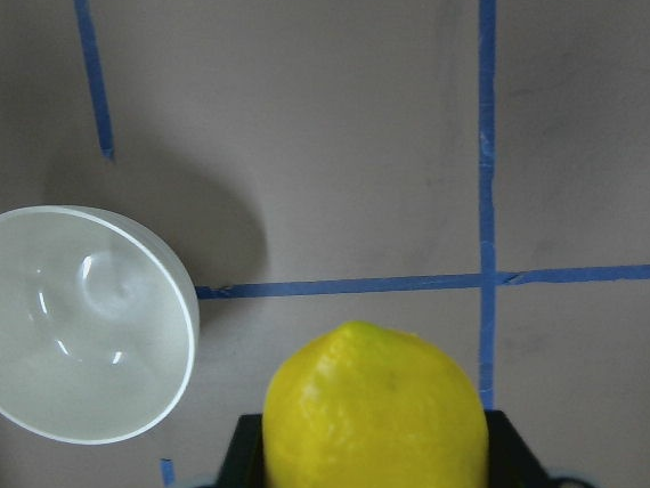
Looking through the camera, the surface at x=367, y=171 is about 13 in away.
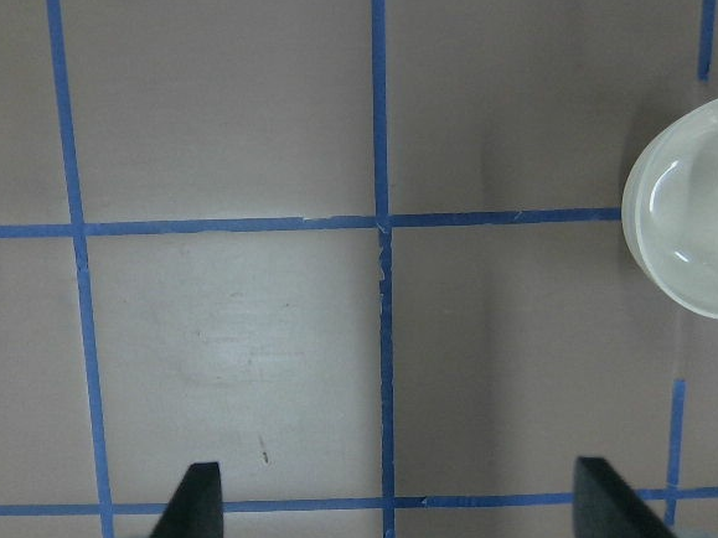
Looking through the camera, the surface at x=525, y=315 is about 18 in away.
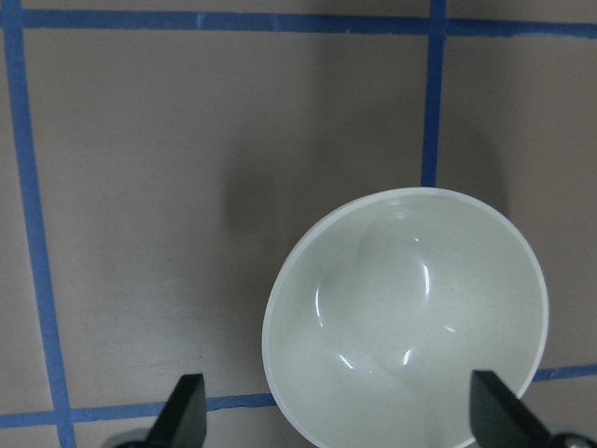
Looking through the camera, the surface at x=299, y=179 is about 10 in away.
